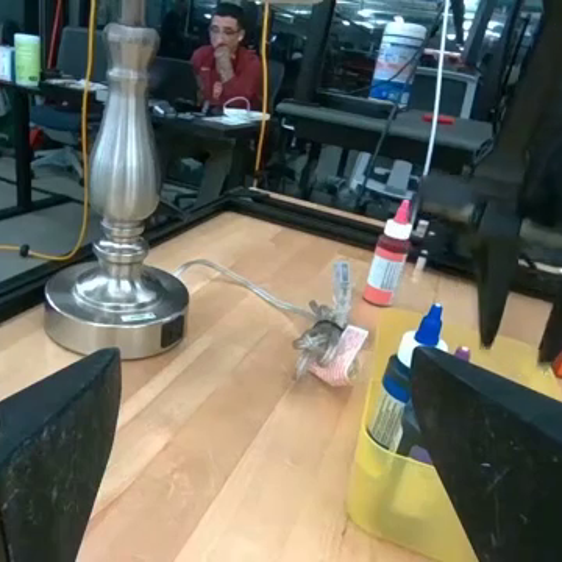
<question>Along the hand's own axes, what displacement gets it to the yellow tray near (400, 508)? (Unit: metres) Answer in a sentence.</question>
<answer>Shift 0.09 m to the right, 0.16 m down and 0.12 m forward.</answer>
